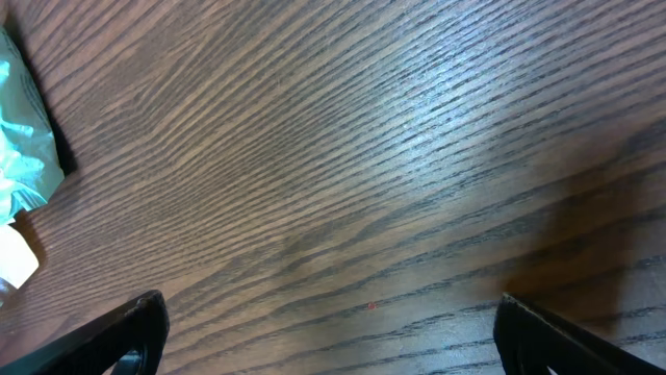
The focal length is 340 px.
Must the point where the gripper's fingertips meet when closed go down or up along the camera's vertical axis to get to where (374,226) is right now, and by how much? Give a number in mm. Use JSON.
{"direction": "up", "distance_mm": 21}

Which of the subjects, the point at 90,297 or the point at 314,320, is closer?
the point at 314,320

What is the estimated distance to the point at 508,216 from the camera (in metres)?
0.101

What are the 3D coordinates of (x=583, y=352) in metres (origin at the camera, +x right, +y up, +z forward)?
(0.048, -0.032, 0.064)

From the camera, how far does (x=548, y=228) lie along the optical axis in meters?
0.097

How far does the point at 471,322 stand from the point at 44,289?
0.888ft

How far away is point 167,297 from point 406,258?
5.09 inches

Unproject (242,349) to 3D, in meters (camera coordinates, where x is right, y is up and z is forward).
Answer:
(-0.040, -0.076, 0.156)

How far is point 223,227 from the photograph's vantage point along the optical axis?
0.150 m

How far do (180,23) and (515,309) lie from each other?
0.531 ft

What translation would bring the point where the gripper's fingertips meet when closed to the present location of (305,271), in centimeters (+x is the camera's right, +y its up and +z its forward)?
(-1.0, 0.1, 4.0)

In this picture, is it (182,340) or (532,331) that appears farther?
(182,340)

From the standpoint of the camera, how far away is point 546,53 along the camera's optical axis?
0.298ft

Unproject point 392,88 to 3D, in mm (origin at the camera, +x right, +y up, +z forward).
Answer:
(20, 32, 110)

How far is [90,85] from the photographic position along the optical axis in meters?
0.176

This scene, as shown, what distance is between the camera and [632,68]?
84 millimetres

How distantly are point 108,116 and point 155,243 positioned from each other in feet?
0.230

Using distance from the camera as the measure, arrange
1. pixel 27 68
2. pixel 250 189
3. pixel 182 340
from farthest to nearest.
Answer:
pixel 27 68 > pixel 182 340 > pixel 250 189

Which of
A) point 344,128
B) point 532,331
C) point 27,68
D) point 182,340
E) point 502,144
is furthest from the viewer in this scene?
point 27,68

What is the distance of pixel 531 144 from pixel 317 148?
68 millimetres

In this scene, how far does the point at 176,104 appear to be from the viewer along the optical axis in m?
0.152

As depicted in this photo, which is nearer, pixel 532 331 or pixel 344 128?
pixel 532 331

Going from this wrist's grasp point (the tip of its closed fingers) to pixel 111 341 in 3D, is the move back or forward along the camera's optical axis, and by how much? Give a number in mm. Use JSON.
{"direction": "back", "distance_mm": 24}

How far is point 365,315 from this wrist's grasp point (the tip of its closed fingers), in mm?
37

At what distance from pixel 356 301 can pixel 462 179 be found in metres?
0.060

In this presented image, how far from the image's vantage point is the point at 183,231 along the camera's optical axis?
0.530 ft

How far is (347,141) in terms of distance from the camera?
0.119 m
